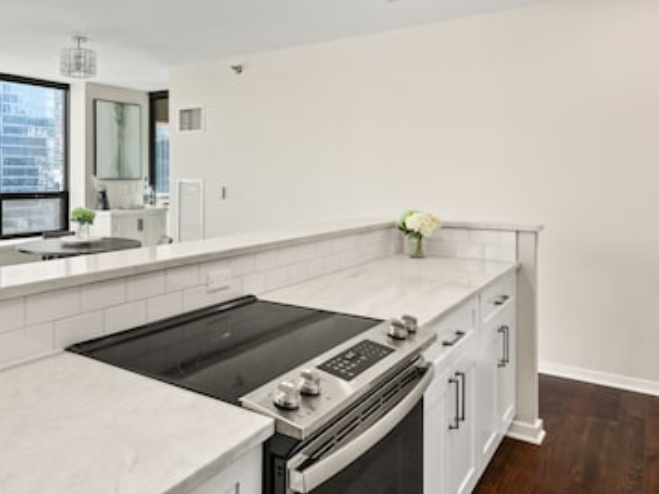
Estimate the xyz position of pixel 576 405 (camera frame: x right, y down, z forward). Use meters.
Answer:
(1.41, 0.91, 3.66)

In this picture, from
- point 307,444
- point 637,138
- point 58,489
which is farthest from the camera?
point 637,138

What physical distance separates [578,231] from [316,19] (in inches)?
93.9

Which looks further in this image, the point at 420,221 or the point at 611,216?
the point at 611,216

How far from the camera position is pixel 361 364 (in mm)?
1448

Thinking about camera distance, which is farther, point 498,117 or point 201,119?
point 201,119

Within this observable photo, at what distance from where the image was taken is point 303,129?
513cm

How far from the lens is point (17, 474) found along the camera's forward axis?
2.81 feet

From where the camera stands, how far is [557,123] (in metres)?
4.02

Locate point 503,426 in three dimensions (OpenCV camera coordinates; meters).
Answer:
(0.81, 0.84, 2.95)

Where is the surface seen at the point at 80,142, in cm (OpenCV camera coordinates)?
(-311, -130, 647)

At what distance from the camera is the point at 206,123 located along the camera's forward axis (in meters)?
5.69

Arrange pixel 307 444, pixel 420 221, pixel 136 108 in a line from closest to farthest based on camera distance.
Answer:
pixel 307 444, pixel 420 221, pixel 136 108

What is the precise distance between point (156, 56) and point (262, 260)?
12.7 feet

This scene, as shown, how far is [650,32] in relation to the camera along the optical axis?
3.71m

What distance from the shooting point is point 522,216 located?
4207 mm

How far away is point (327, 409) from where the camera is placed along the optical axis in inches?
46.9

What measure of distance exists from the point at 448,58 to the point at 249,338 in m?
3.42

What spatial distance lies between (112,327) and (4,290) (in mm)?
359

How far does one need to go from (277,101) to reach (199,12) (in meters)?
1.51

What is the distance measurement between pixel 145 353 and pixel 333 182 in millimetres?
3708

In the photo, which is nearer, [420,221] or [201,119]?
[420,221]

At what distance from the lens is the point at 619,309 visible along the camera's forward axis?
398cm
